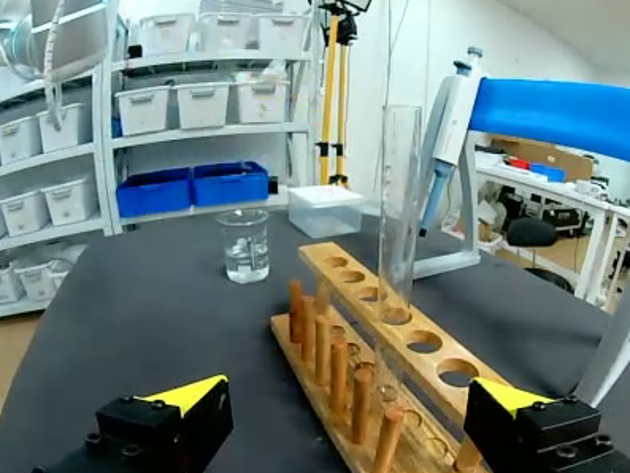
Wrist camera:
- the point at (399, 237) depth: 177 mm
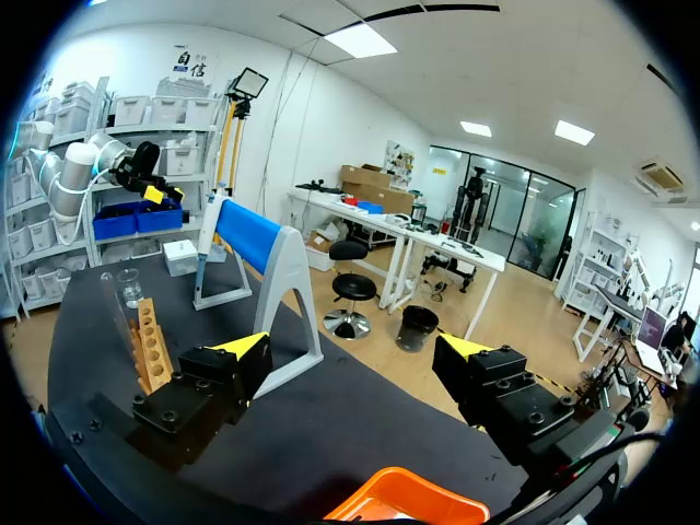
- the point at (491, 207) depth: 4761 mm
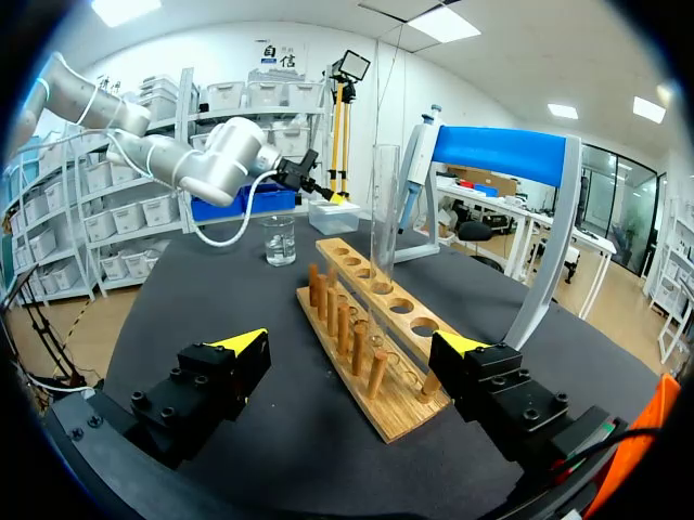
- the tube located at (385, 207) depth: 170 mm
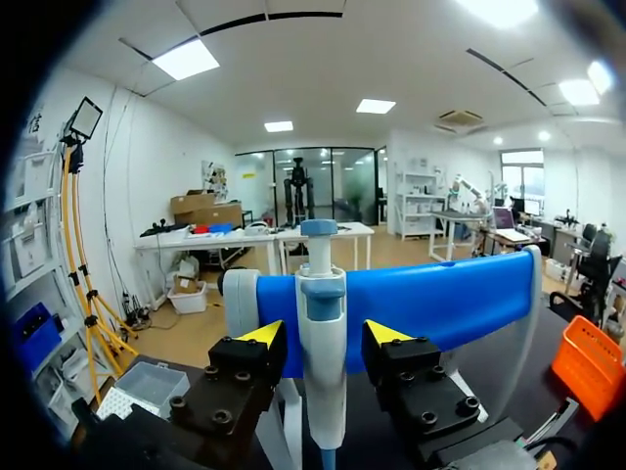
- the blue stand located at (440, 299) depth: 123 mm
